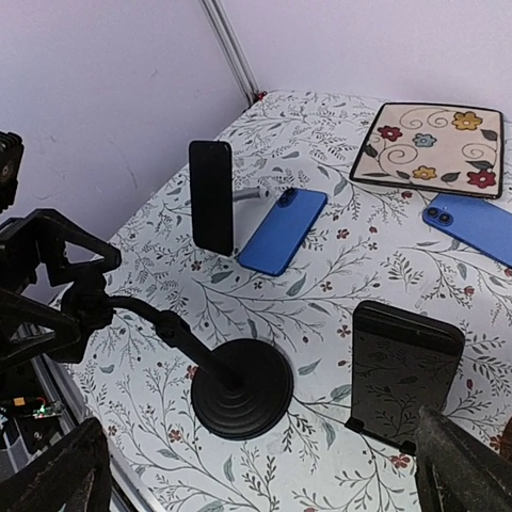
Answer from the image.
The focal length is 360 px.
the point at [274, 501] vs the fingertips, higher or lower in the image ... lower
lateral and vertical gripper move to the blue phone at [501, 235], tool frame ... right: 28 cm, down: 4 cm
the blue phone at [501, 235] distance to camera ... 35 cm
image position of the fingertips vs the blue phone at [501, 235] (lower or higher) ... lower
